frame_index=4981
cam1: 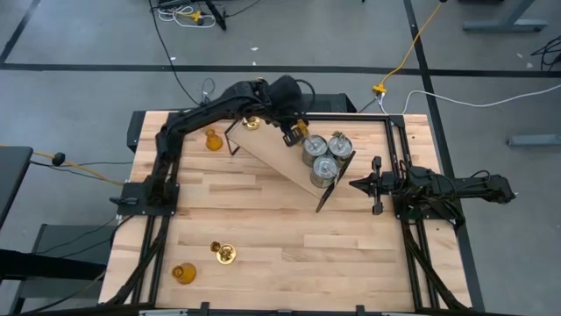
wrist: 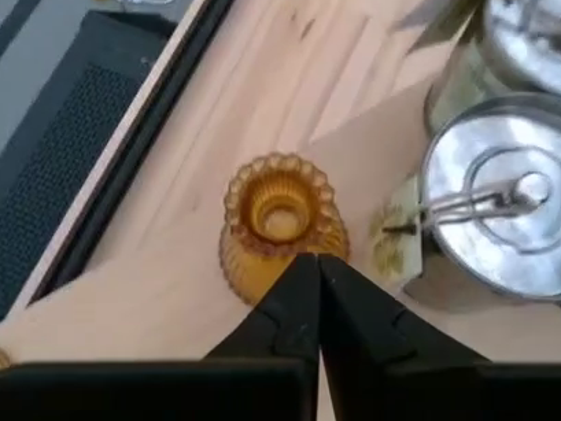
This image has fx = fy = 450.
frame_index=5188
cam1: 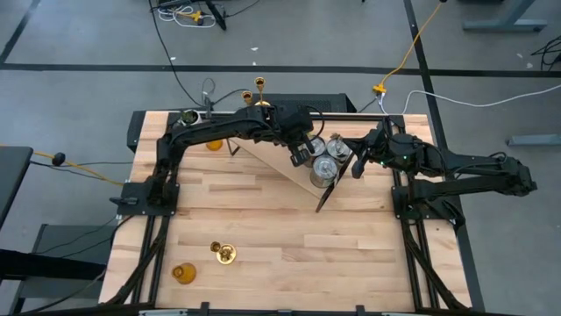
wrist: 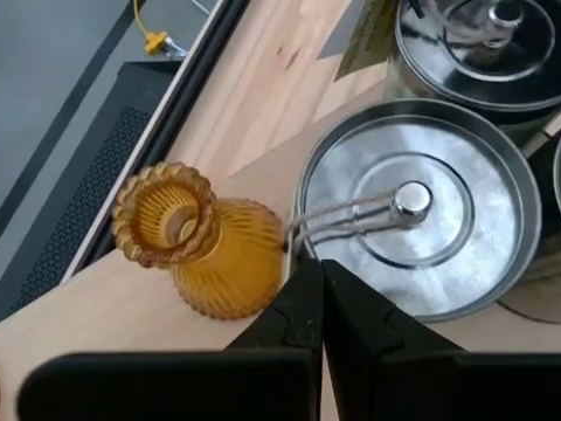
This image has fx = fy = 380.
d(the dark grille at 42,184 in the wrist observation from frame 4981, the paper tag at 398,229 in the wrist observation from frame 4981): 54.7 cm.
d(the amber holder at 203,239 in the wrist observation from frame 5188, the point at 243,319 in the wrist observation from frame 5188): 8.5 cm.
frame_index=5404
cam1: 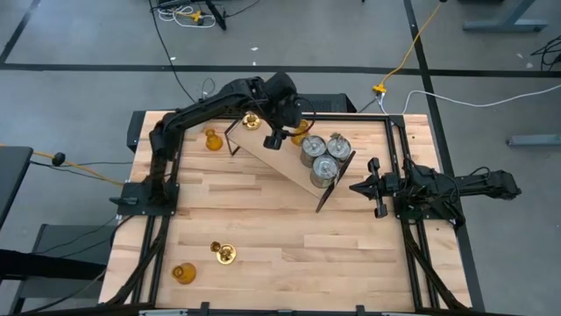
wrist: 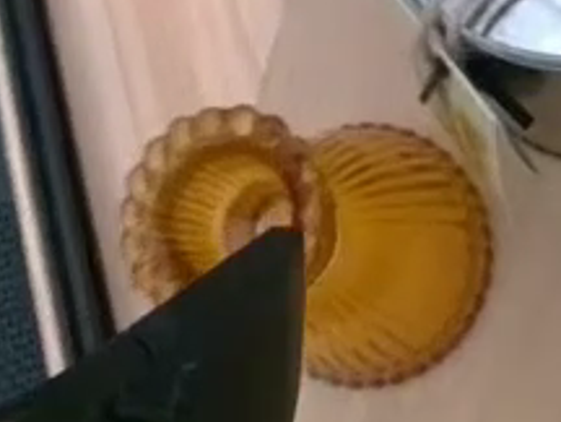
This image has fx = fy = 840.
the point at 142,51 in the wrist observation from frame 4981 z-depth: 62.2 cm.
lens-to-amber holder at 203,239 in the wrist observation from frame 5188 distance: 13.7 cm.
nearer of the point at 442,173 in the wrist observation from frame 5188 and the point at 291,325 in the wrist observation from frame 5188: The point at 291,325 in the wrist observation from frame 5188.
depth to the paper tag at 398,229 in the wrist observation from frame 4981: 15.9 cm.
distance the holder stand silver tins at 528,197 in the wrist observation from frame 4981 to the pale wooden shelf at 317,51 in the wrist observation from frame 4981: 32.5 cm.
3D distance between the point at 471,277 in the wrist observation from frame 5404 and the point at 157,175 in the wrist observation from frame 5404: 9.1 cm.
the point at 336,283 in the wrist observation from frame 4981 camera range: 8.6 cm.
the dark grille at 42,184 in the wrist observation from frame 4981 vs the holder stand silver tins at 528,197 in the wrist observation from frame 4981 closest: The holder stand silver tins.
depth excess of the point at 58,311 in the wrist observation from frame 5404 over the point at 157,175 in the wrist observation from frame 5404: 26.3 cm.
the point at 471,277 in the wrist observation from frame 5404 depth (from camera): 20.8 cm.
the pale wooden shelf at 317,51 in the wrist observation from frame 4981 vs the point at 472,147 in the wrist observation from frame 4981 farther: The pale wooden shelf at 317,51 in the wrist observation from frame 4981.
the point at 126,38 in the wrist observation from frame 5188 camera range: 156.7 cm.
